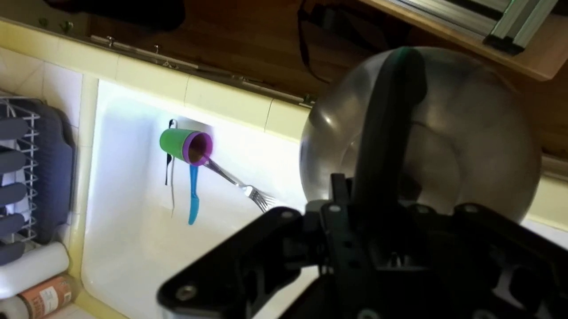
How far off is the spot at x=494, y=44 from whoever took this picture?
[A] 237 millimetres
[B] 549 millimetres
[C] 361 millimetres
[D] 156 millimetres
-> C
How far is the fork @ x=257, y=196 away from the spot at x=27, y=21?
[A] 995 millimetres
[B] 643 millimetres
-> A
Distance between the spot at x=494, y=44 and the blue knife @ x=193, y=199 please
[A] 665 millimetres
[B] 1576 millimetres
[C] 1023 millimetres
[D] 432 millimetres
-> A
Tell me the distance between the camera and the spot at x=324, y=201.
[A] 97 millimetres
[B] 67 millimetres
[C] 141 millimetres
-> C
